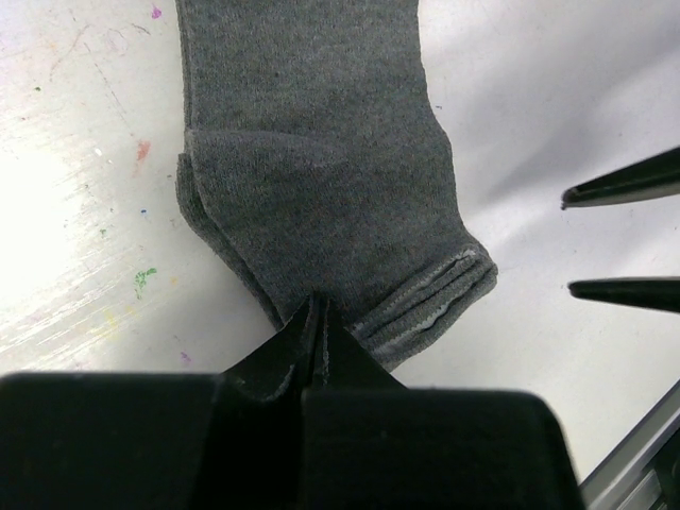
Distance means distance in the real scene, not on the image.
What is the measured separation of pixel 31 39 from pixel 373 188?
11.1 cm

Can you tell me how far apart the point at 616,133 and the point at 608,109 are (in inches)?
0.52

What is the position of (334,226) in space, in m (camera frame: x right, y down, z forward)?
(-0.002, -0.011, 0.150)

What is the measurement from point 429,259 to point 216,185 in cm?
8.5

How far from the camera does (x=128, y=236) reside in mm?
128

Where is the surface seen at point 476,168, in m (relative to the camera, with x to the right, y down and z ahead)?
(0.059, -0.038, 0.178)

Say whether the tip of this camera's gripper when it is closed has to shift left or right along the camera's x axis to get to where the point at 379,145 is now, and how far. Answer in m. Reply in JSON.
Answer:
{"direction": "right", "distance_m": 0.021}

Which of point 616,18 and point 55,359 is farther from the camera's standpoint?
point 616,18

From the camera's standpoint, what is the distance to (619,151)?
0.21 m

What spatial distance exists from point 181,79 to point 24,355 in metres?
0.10

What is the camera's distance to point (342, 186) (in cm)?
14.9

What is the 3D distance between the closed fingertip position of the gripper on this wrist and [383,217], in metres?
0.04

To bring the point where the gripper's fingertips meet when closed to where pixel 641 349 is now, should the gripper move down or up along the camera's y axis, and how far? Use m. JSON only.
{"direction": "down", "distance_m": 0.035}

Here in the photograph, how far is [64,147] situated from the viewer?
11.9cm

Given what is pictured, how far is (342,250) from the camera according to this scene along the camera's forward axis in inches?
5.96

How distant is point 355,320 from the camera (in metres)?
0.15

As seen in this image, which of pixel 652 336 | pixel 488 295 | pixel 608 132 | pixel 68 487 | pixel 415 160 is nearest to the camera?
pixel 68 487

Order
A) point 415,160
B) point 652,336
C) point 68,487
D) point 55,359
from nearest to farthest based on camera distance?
point 68,487, point 55,359, point 415,160, point 652,336

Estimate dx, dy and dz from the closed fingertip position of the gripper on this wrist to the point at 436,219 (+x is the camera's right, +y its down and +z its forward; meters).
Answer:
(0.045, -0.033, 0.017)

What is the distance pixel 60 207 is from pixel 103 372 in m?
0.05

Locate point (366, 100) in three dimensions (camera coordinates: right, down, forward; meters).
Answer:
(0.010, -0.058, 0.152)

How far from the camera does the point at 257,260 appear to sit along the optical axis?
14.0 cm

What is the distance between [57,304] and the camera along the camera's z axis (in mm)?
122

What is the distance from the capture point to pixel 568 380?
0.21 m

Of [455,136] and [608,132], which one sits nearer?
[455,136]

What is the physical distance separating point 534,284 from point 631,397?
0.11 metres

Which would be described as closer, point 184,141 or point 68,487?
point 68,487
